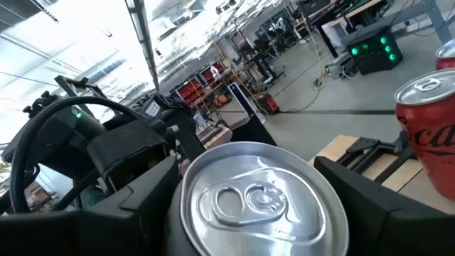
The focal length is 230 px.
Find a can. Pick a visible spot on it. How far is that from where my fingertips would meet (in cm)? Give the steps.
Where the fingertips would meet: pixel (249, 168), depth ≈ 10.9 cm
Can: pixel (261, 206), depth ≈ 7.7 cm
Forward = object depth − fingertip depth = 7.7 − 10.9 = -3.2 cm
Right of the fingertips ≈ 0.1 cm
Down from the fingertips ≈ 0.7 cm
Distance = √(forward² + right² + down²) = √((-3.2)² + 0.1² + 0.7²) = 3.3 cm
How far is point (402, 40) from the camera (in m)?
3.263
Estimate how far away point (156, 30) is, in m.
4.972
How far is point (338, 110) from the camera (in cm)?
275.7
